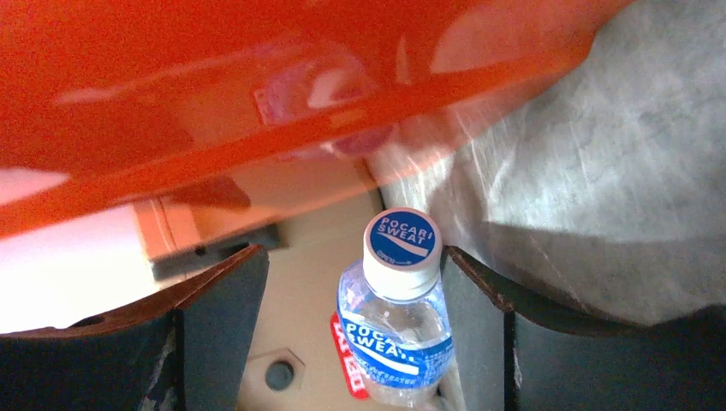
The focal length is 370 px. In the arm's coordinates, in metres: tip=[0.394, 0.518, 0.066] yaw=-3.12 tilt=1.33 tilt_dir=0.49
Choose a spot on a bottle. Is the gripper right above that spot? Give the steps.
Bottle: at (391, 307)
Where the gripper would land: (466, 219)
Error right in the image ≈ 0.026 m (measured in the arm's xy plane; from this camera angle, the point appears left of the landing spot)
Error up in the image ≈ -0.007 m
Image right, in the arm's axes = (cos(yaw), sin(yaw)) = (cos(-3.12), sin(-3.12)) = (-1.000, -0.022)
Image up, in the arm's axes = (-sin(yaw), cos(yaw)) = (0.022, -1.000)
Move = error right × image right + error up × image up = 0.026 × (-1.000, -0.022) + (-0.007) × (0.022, -1.000) = (-0.026, 0.006) m
Goal = tip + move = (0.394, 0.518) + (-0.026, 0.006) = (0.368, 0.524) m
Length of the move = √((-0.026)² + 0.006²) = 0.027 m
Lined up (within 0.02 m)? 0.027 ≥ 0.02, so no
